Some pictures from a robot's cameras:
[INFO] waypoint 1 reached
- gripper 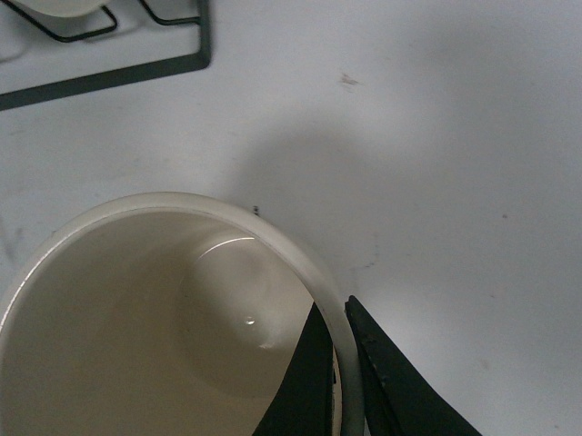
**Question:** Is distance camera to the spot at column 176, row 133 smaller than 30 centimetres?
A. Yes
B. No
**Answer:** A

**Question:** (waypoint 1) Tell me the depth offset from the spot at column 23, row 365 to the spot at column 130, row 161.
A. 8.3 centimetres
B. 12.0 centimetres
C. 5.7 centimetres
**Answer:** B

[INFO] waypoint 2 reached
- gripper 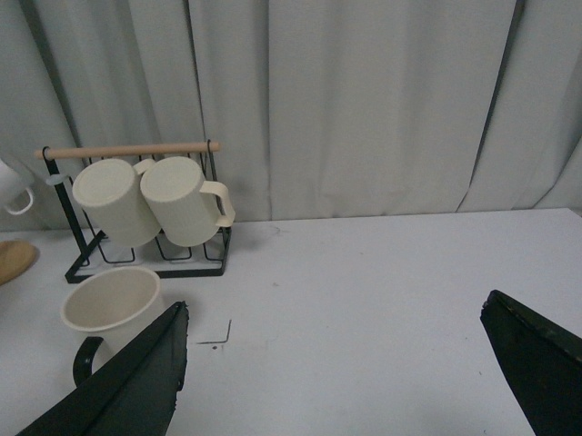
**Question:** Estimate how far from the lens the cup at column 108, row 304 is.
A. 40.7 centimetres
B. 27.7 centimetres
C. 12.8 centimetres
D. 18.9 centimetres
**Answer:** A

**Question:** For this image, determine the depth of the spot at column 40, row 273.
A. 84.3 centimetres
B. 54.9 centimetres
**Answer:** B

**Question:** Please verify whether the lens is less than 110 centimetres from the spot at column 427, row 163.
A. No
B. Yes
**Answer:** B

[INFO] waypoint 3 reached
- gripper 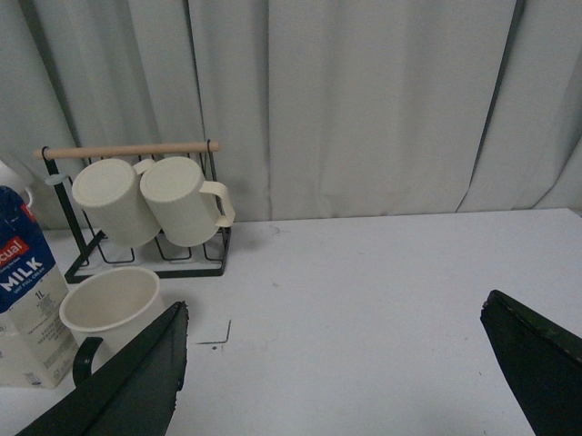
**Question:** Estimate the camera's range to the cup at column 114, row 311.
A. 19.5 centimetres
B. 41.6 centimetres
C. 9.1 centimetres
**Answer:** B

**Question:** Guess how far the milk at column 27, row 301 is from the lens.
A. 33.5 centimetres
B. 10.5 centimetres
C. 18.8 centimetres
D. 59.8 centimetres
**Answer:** A

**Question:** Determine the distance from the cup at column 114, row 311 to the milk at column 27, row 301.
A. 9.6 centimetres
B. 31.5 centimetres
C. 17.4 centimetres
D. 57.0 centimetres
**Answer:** A

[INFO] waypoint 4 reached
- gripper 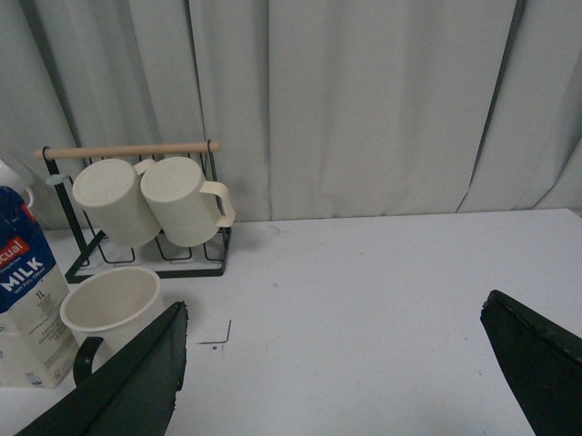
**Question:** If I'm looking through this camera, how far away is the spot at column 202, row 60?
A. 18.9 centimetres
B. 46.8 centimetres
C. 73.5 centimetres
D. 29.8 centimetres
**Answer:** B

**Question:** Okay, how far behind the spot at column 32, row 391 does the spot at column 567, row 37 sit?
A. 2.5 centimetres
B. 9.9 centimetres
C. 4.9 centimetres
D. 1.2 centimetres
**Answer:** B

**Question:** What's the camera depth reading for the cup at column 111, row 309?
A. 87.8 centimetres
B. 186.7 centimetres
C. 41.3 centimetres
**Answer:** C

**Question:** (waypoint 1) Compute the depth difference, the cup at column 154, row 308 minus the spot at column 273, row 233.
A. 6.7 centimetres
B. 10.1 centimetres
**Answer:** A

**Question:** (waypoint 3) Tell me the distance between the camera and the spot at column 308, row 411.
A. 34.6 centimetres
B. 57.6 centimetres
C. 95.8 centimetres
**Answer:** A

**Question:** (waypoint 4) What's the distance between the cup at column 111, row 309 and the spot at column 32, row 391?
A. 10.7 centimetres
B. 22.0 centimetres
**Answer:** A

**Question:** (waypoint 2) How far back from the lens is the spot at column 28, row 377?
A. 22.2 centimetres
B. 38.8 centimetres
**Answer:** B

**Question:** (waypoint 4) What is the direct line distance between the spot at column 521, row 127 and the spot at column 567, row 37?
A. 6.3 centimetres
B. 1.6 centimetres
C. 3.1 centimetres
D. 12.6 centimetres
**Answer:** D

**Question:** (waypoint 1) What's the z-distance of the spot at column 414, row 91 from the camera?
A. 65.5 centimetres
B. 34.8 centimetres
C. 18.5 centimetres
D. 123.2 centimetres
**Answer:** C

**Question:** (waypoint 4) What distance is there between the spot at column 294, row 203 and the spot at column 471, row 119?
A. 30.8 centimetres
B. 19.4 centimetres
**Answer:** A

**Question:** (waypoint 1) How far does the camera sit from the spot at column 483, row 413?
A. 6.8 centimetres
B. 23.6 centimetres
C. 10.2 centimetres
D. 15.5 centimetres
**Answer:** D

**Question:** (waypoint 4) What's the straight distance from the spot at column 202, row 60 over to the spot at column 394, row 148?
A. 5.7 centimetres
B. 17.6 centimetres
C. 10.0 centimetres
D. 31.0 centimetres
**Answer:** D

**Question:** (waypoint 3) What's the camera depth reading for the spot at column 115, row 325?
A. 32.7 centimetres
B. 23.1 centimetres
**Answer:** A

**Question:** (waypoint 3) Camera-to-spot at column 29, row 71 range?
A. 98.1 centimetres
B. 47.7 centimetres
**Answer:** B

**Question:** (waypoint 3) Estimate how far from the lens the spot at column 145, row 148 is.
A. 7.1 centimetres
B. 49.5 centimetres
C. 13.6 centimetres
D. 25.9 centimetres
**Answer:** B

